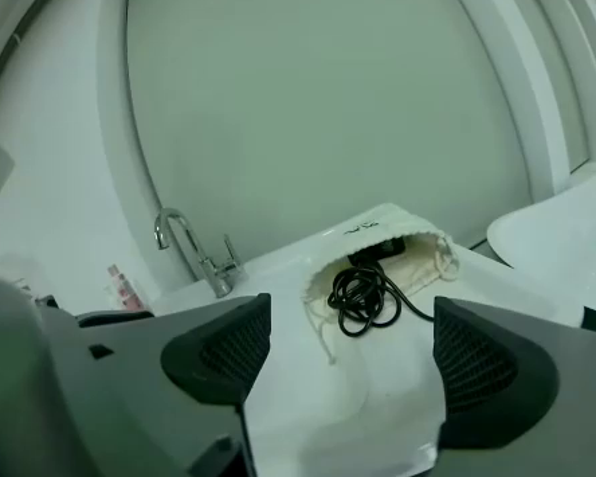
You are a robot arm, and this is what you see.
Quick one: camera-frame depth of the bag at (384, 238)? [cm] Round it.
It's about 27 centimeters away.

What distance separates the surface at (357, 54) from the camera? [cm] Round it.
Depth: 51 centimeters.

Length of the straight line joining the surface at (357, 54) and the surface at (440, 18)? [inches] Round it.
That's roughly 19 inches.

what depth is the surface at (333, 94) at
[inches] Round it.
That's 22 inches.

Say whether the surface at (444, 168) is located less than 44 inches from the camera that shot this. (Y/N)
Y

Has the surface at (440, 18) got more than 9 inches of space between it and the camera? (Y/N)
Y

